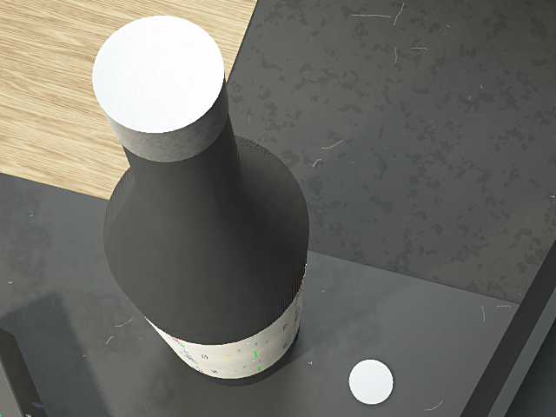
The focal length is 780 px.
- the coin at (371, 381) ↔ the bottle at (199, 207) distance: 260 millimetres
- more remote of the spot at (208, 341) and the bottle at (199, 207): the spot at (208, 341)
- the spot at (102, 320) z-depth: 462 millimetres
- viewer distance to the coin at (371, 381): 447 millimetres
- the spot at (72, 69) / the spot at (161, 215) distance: 1261 millimetres
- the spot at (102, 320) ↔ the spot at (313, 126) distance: 180 millimetres
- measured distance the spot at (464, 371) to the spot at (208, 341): 207 millimetres
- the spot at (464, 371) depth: 451 millimetres
